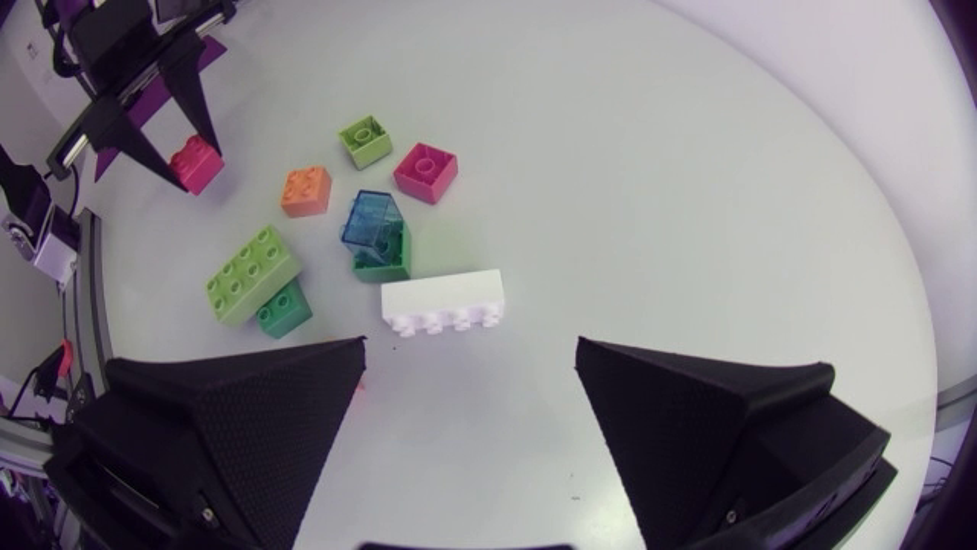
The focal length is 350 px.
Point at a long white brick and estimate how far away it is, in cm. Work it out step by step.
Location: (444, 300)
Endpoints: (382, 311), (504, 296)
Apparent span = √((504 - 382)² + (311 - 296)²) = 123 px
True span ≈ 6.3 cm
Distance from the camera = focal length · true span / apparent span = 350 · 6.3 / 123 = 17.9 cm
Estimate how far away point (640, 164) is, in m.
0.247
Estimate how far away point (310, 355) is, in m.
0.079
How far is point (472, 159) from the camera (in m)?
0.252
